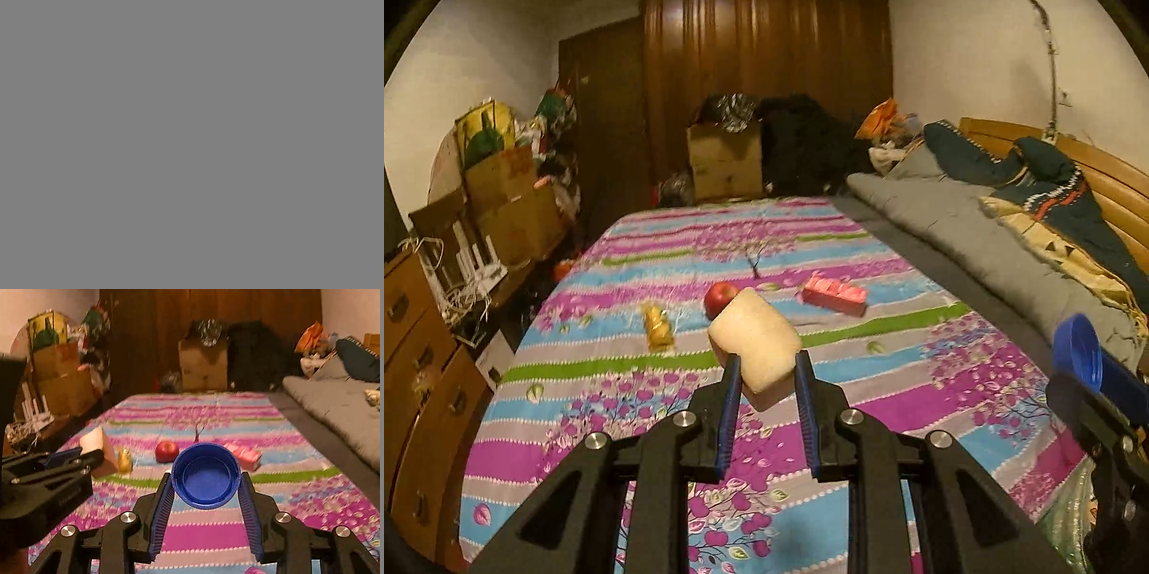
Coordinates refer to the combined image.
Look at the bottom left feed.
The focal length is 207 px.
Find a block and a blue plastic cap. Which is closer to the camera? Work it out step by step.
Block: at (106, 461), depth ≈ 19.3 cm
Blue plastic cap: at (206, 475), depth ≈ 12.7 cm
Comparison: 12.7 < 19.3
Answer: blue plastic cap
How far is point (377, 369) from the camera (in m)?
0.936
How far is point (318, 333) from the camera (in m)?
1.648
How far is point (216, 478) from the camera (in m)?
0.125
